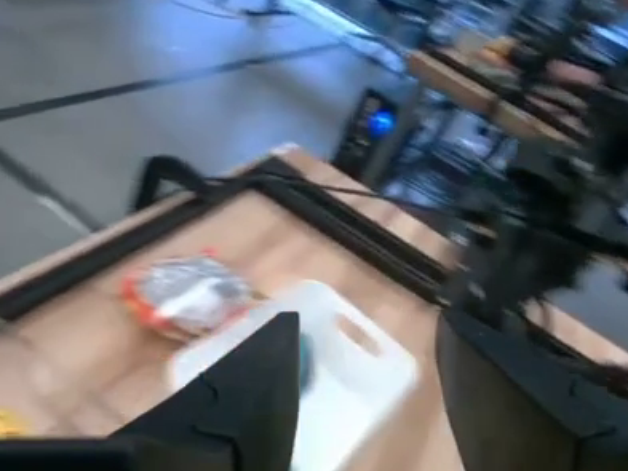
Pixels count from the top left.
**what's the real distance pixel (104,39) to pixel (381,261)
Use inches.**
118 in.

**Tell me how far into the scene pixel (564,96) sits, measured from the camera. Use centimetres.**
179 cm.

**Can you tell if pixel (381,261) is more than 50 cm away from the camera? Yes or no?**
Yes.

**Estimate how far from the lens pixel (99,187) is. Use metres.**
2.04 m.

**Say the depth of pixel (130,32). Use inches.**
131 in.

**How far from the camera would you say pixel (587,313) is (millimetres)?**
2476 mm.

